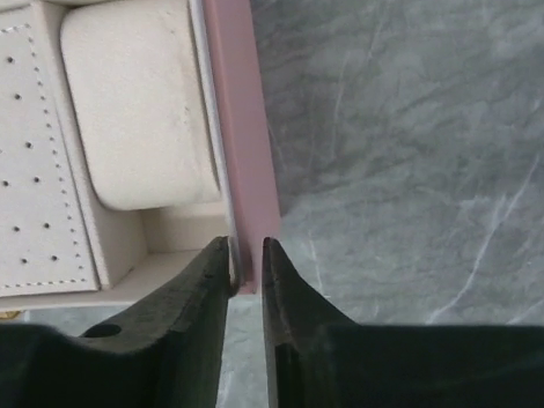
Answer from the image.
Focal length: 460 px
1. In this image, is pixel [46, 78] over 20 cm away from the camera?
Nope.
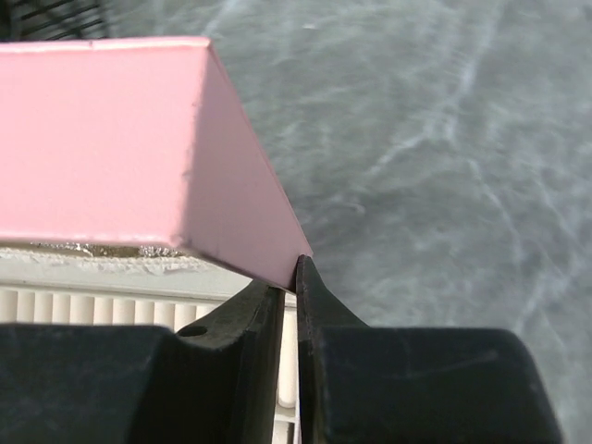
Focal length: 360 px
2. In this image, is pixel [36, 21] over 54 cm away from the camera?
Nope.
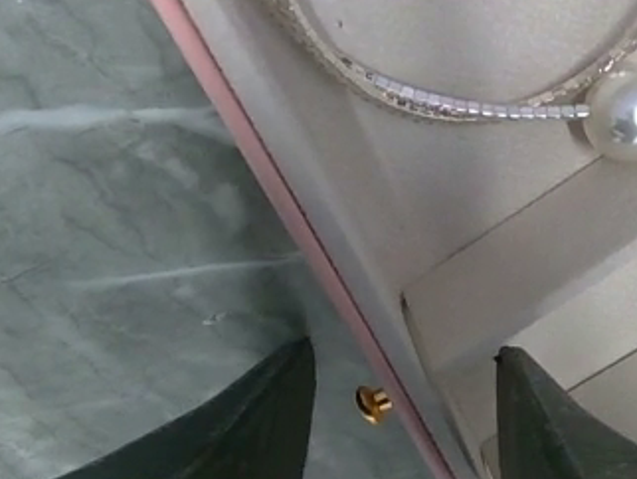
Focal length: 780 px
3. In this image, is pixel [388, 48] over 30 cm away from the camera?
Nope.
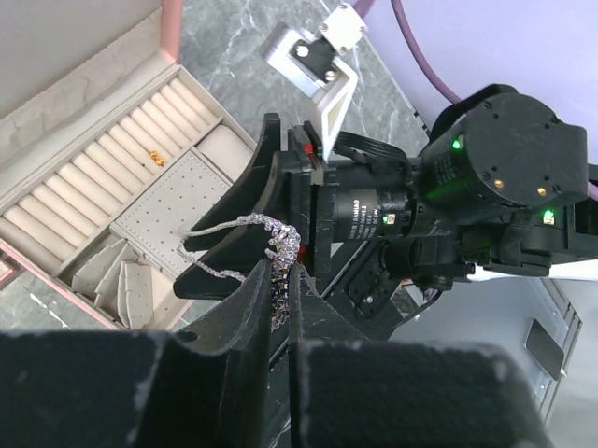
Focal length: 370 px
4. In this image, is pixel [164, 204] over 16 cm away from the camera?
Yep.
